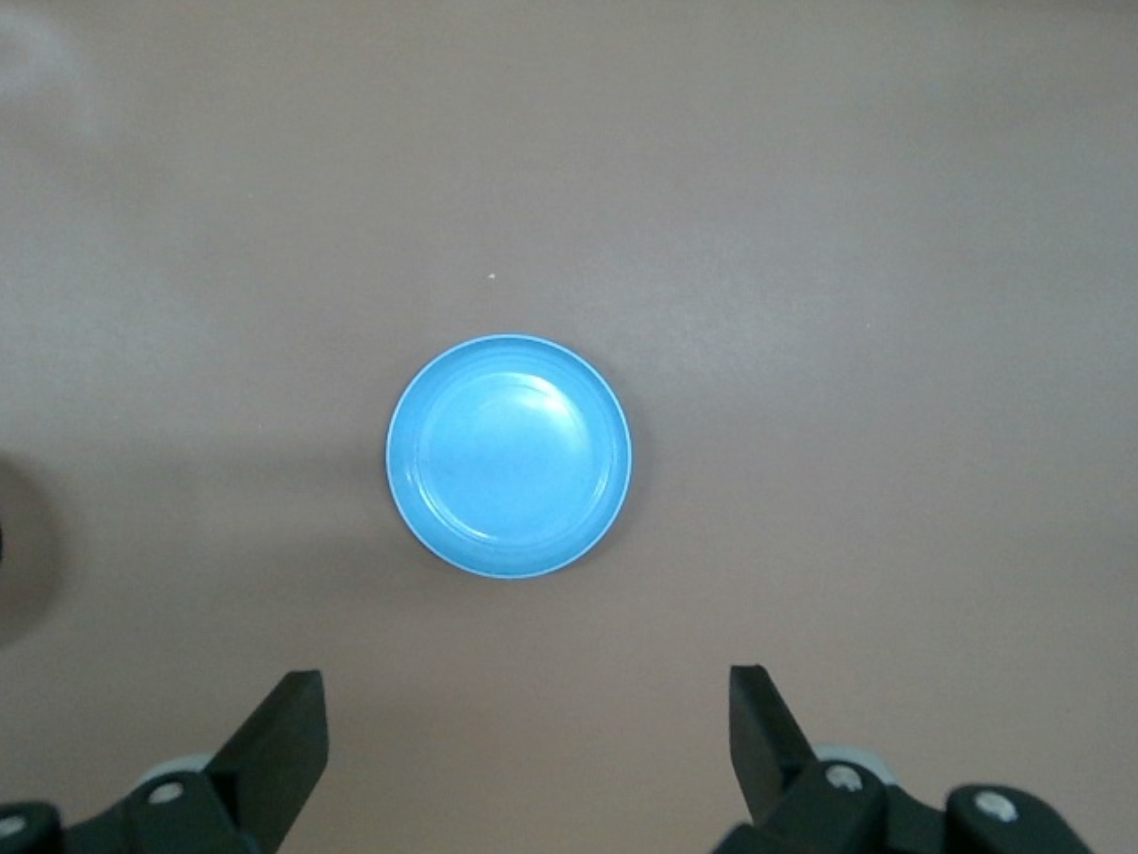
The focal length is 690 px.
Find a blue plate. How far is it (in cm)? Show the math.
Location: (507, 436)
Edges: (386, 456), (630, 456)
Span in pixels = 630 - 386 = 244 px
Physical span ≈ 19.8 cm
Distance from the camera = focal length * physical span / span in pixels = 690 * 19.8 / 244 = 56.0 cm
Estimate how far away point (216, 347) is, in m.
0.577
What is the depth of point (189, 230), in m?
0.571
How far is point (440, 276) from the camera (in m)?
0.573
